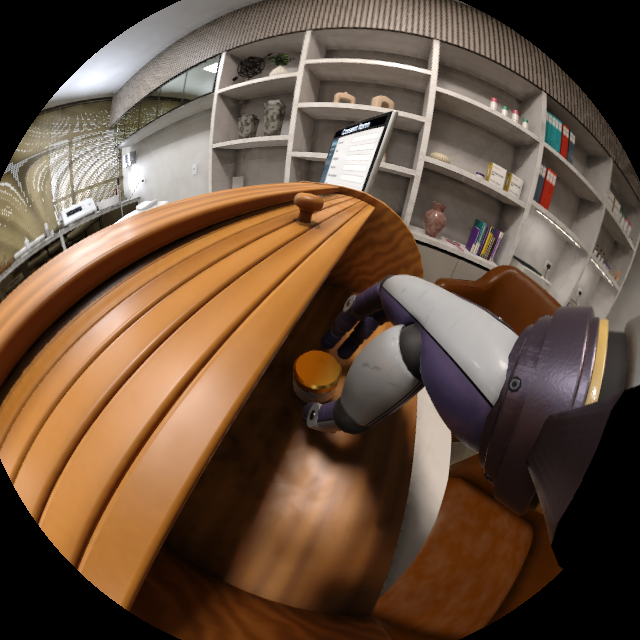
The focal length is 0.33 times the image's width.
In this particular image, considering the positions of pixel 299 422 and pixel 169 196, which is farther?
pixel 169 196

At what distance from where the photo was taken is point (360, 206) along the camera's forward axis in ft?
0.694

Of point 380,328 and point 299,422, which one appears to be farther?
point 380,328

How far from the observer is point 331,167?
0.773 m

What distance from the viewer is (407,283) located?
0.102 meters

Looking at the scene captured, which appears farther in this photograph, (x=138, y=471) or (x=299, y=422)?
(x=299, y=422)

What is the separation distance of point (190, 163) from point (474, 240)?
2700 millimetres

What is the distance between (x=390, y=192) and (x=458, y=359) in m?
1.602

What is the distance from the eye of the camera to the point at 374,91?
802 millimetres

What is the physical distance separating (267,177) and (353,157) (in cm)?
119.7

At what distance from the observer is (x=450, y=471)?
0.417 metres

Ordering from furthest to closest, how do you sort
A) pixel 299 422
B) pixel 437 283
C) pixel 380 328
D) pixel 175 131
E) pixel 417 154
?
pixel 175 131 → pixel 417 154 → pixel 437 283 → pixel 380 328 → pixel 299 422

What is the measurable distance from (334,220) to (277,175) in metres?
1.749

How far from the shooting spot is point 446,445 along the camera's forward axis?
6.62 inches

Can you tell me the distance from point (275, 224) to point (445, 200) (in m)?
1.623

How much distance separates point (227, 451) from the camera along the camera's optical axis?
0.139 metres

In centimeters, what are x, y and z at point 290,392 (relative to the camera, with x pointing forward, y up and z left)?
(19.5, -7.1, 2.9)

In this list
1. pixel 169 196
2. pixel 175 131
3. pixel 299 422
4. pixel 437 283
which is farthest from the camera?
pixel 169 196

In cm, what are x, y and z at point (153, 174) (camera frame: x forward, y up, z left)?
(164.8, 189.9, 217.3)

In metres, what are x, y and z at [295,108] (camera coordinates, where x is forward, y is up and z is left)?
(0.823, 1.311, 0.152)

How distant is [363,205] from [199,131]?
2.399 m

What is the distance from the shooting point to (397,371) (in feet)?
0.250

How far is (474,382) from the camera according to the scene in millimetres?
45
